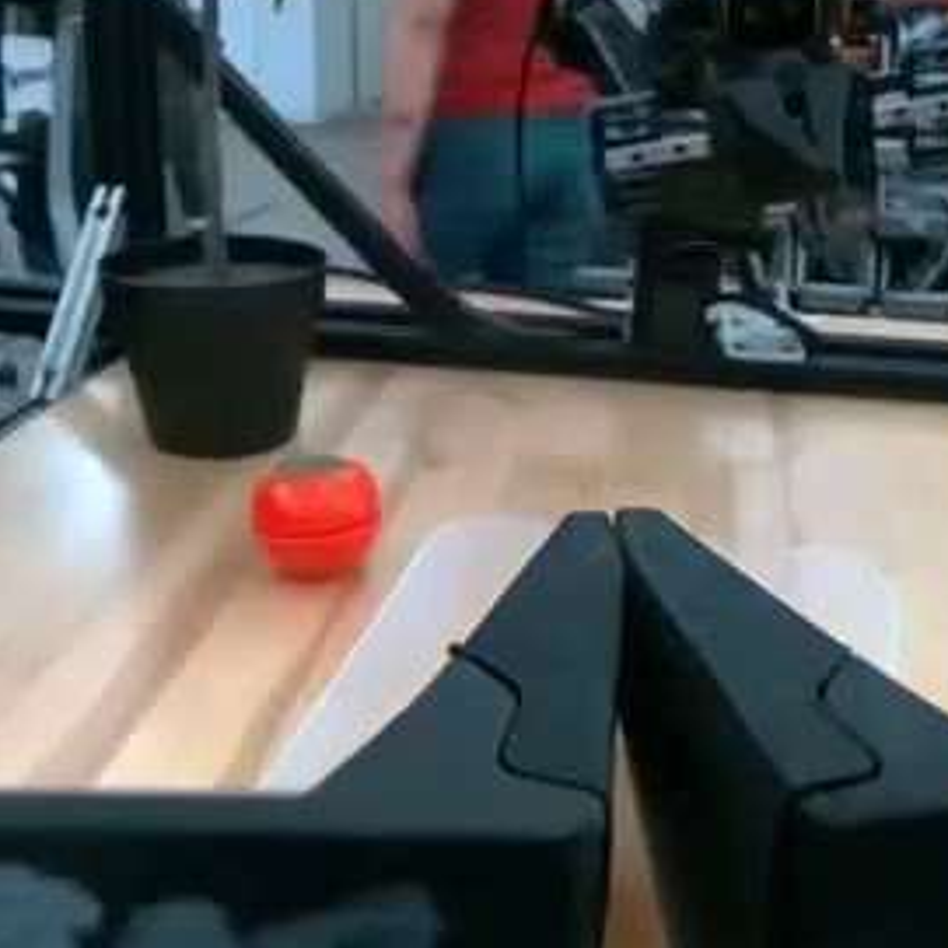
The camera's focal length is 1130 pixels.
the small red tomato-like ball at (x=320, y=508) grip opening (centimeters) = 5.2
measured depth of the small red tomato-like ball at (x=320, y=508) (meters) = 0.464
